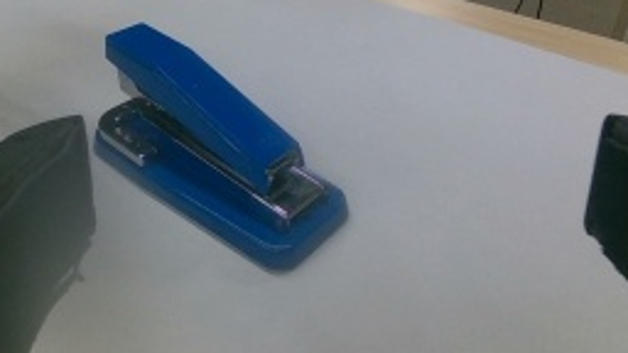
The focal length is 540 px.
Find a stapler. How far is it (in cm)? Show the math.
Pixel: (190, 138)
Endpoints: (170, 204), (247, 99)
Apparent span = √((247 - 170)² + (204 - 99)²) = 130 px
Actual span ≈ 5.8 cm
Distance from the camera = focal length · actual span / apparent span = 540 · 5.8 / 130 = 24.1 cm
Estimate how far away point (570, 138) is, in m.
0.28
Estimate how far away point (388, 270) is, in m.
0.21
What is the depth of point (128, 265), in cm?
21.1
